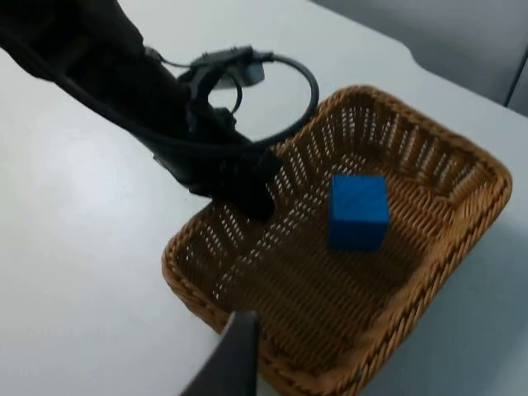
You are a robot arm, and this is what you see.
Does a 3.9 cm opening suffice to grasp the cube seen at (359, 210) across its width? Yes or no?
no

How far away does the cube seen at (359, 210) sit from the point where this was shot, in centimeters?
roughly 47.7 cm

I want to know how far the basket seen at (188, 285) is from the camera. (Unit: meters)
roughly 0.428 m

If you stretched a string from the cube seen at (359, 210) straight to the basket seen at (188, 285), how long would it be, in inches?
roughly 6.9 in

